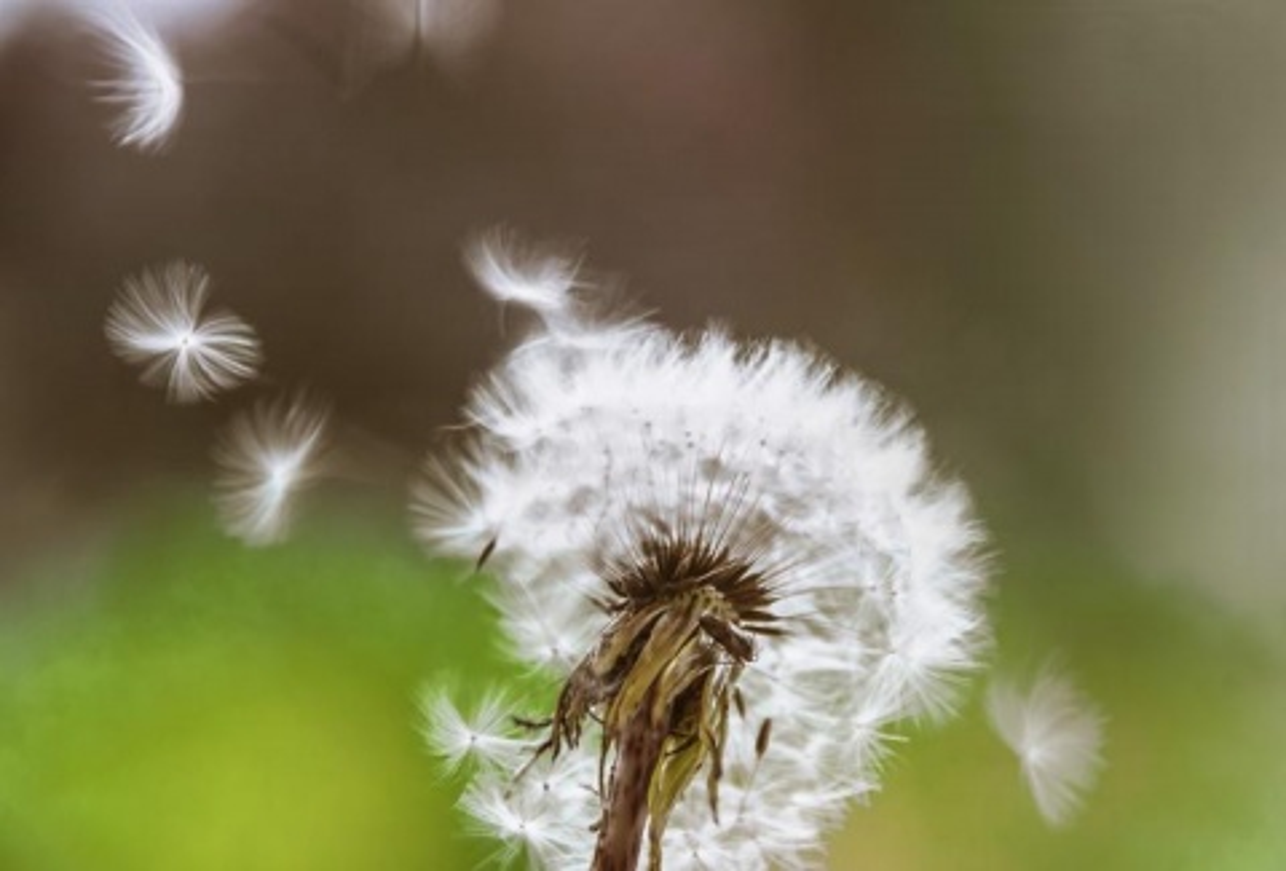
Tell me the distance from the camera to the dandelion seed parachute near (180, 333). Give it in centimetres.
Answer:
~14.7 cm.
What is the true 3D distance from the point at (842, 711) to the dandelion seed parachute near (180, 333) (centimetres)?
Answer:
~5.1 cm.
The point at (842, 711) — depth (centimetres)?
Answer:
~14.2 cm.
Checking: how far is the point at (381, 71) from my camera right now (centimetres)?
Answer:
~14.7 cm.
What's the distance to the point at (480, 534) from the camera position (centimetres)?
Answer:
~14.4 cm.
